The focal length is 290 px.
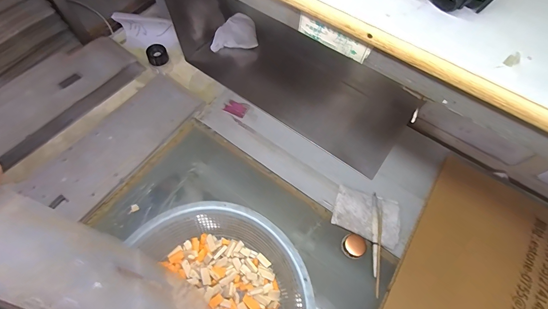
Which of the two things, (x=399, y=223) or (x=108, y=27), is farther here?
(x=108, y=27)

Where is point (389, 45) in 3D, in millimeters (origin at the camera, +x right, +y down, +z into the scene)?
(77, -73, 194)

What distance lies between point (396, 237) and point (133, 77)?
0.572 m

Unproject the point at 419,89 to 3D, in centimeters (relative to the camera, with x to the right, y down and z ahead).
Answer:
(10.5, -4.7, 21.1)

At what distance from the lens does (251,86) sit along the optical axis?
683 mm

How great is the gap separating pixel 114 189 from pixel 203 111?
21.0cm

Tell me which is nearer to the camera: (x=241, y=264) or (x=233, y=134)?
(x=241, y=264)

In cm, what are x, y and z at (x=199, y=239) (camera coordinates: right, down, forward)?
(-11.3, 12.8, 43.9)

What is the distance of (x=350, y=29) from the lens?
201 millimetres

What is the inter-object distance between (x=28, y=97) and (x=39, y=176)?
149mm

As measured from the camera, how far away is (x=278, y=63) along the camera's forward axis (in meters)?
0.660

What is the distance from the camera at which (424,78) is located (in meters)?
0.204

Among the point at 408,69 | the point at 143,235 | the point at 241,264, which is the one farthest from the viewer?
the point at 241,264

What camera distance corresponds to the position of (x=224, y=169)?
52.4 cm

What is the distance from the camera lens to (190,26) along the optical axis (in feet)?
1.968

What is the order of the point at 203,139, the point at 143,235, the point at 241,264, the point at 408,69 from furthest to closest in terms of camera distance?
the point at 203,139, the point at 241,264, the point at 143,235, the point at 408,69

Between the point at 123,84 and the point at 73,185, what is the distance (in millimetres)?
217

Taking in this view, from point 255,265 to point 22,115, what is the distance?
1.521ft

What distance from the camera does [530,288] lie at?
44.5 cm

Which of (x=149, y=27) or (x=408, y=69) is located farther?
(x=149, y=27)

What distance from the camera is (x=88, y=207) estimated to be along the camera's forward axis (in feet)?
1.492

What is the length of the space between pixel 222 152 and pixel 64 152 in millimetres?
264

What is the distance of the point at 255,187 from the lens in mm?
518
